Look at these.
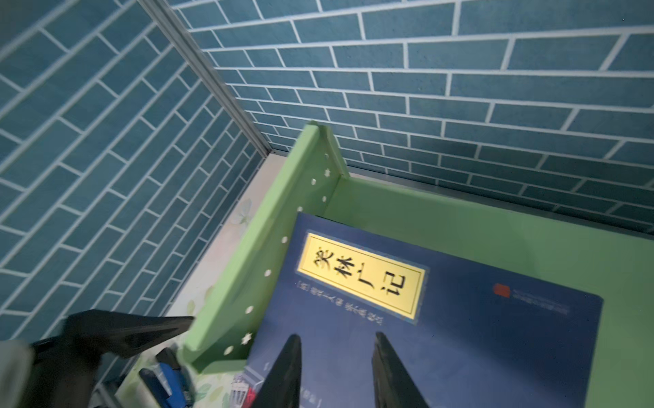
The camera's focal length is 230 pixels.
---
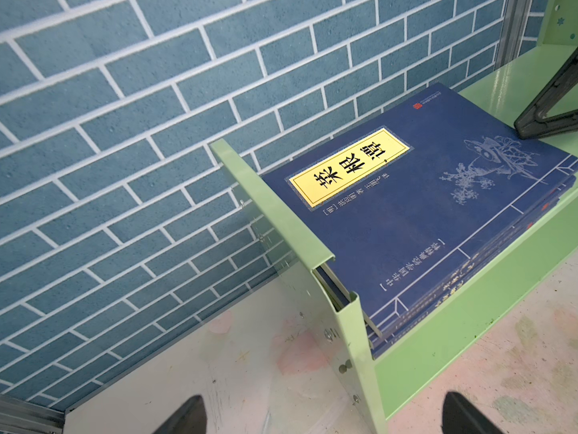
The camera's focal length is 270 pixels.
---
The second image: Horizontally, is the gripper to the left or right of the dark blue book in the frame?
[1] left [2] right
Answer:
1
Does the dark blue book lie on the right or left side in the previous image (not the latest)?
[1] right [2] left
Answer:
1
